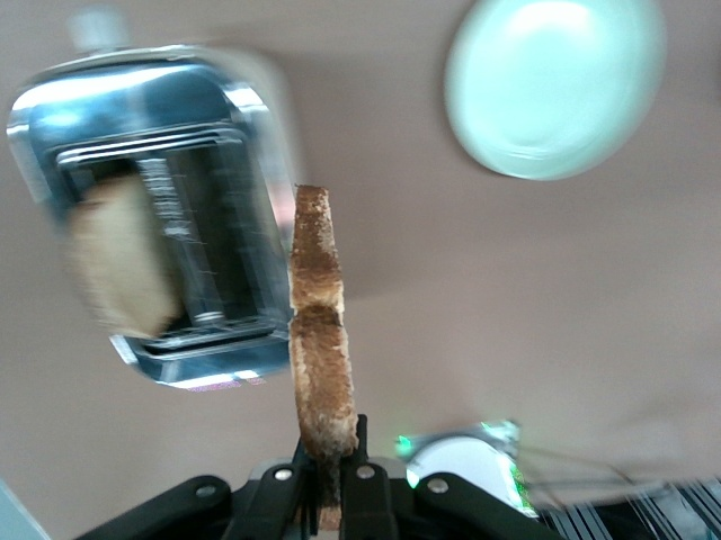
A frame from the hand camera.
Question: Give me the direct distance from the tan bread slice at <318, 326> to the surface at <535, 509>. Give it in inches. No need to be exact.
Answer: 34 inches

Question: Order the mint-green plate and the surface at <54, 122> by distance to the camera: which is closest?
Answer: It's the surface at <54, 122>.

Question: Can you tell how far the surface at <251, 320> is from the camera, in inches? No need to be exact.
Answer: It's roughly 13 inches from the lens.

Question: Where in the image can you see a toaster?
Answer: <227, 225>

